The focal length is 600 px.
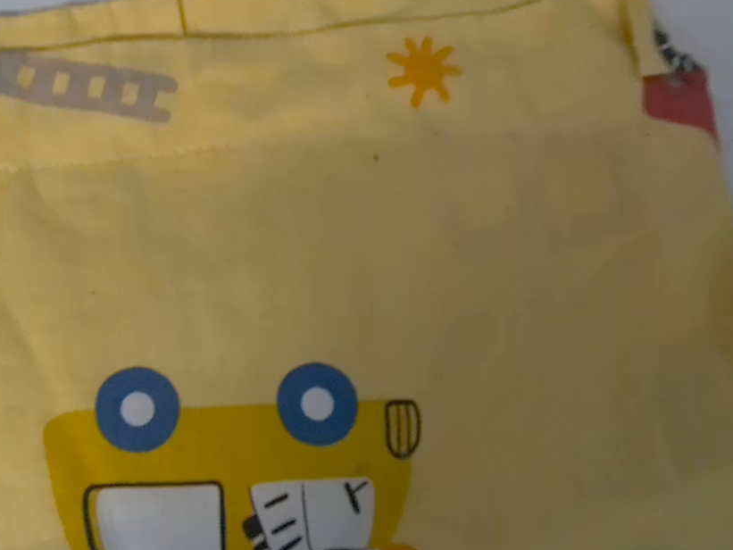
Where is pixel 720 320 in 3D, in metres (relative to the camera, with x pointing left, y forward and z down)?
(-0.087, 0.170, 0.010)

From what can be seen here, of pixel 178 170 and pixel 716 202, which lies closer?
pixel 178 170

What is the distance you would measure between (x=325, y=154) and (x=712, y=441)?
4.57 inches

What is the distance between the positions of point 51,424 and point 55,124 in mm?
74

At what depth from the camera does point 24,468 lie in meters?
0.14

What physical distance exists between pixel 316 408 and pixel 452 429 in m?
0.03

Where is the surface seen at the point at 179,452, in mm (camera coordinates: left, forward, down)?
(46, 143, 41)

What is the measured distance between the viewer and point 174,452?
0.14 metres

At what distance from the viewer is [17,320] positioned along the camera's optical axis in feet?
0.46

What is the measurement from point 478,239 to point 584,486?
6.1 cm

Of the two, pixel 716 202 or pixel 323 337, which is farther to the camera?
pixel 716 202

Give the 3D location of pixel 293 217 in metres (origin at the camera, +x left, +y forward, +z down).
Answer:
(0.020, 0.156, -0.014)

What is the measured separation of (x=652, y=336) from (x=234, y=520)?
0.369ft

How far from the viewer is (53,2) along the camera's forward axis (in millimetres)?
164

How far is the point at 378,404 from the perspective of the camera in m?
0.15

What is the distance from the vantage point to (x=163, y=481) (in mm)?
142

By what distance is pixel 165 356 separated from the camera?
0.15 meters

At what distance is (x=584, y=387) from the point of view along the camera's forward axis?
0.528 ft

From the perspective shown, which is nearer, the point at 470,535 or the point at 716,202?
the point at 470,535

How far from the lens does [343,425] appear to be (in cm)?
15.1

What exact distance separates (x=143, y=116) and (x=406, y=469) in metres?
0.11
